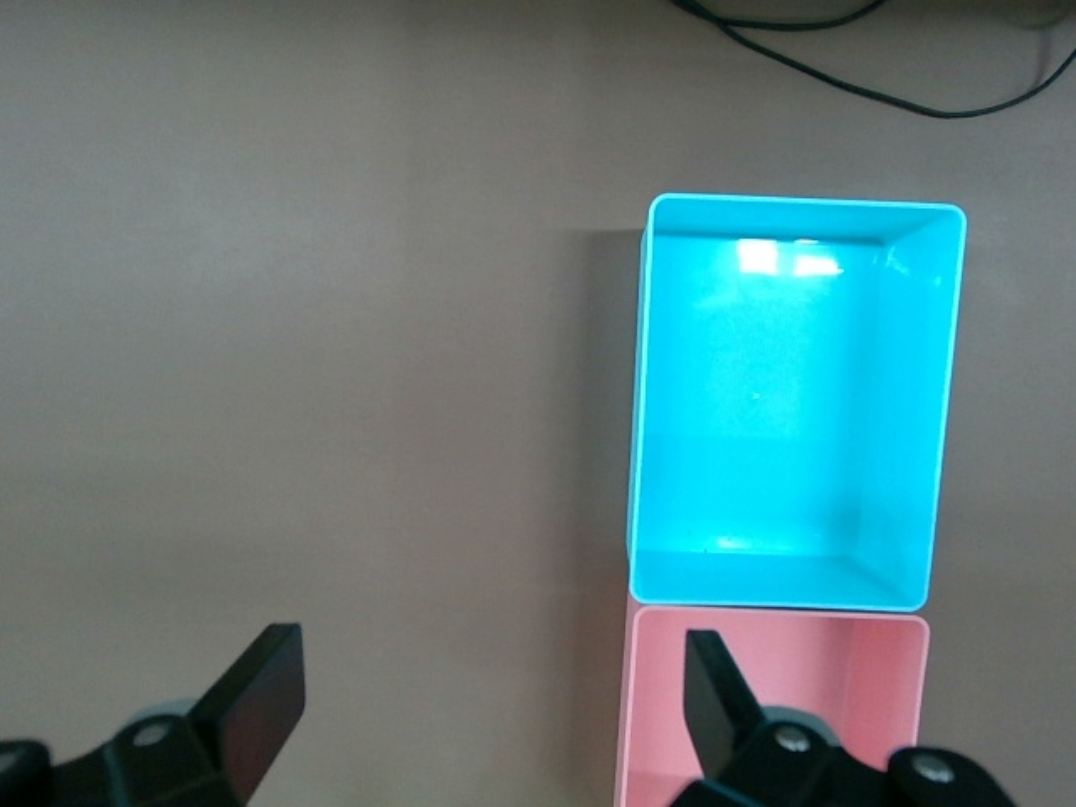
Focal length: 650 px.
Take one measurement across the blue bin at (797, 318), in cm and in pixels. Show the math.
Physical size: about 32.4 cm
Opposite edges: (785, 606), (806, 200)
Size in the image = sqrt((806 - 785)^2 + (606 - 200)^2) = 407 px
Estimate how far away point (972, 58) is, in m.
0.568
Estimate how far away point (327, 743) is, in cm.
63.7
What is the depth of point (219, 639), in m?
0.626
